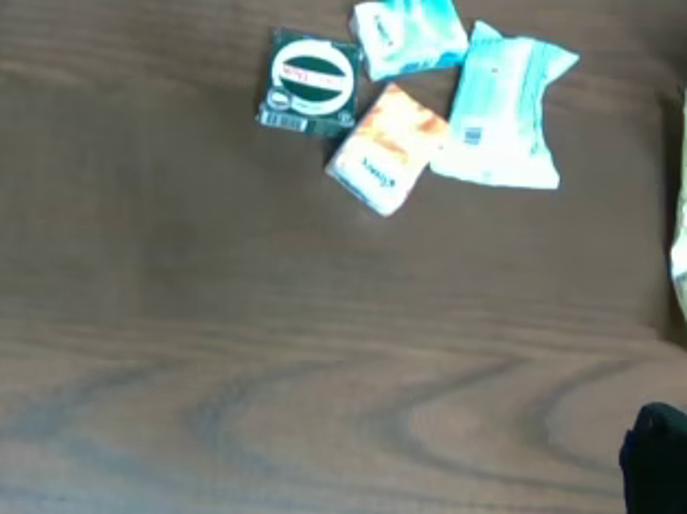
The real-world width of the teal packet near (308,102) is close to 5.7cm.
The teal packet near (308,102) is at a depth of 47.4cm.
